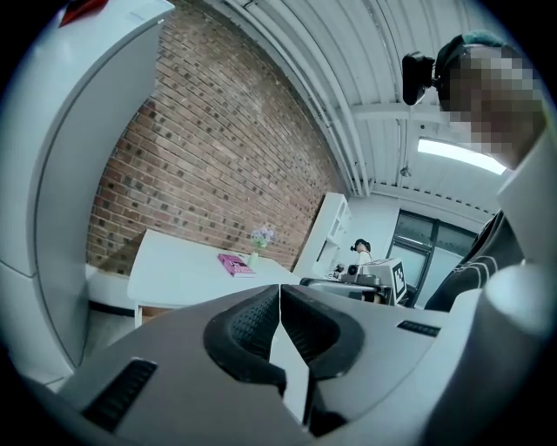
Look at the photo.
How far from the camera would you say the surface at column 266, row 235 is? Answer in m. Close to 1.002 m.
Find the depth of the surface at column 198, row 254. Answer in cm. About 78.8 cm.
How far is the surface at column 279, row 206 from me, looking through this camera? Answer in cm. The surface at column 279, row 206 sits about 149.9 cm away.
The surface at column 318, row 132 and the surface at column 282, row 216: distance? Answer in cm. Roughly 134.3 cm in a straight line.
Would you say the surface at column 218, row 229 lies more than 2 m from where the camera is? no
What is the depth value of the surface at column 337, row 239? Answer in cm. It's roughly 226.1 cm from the lens.
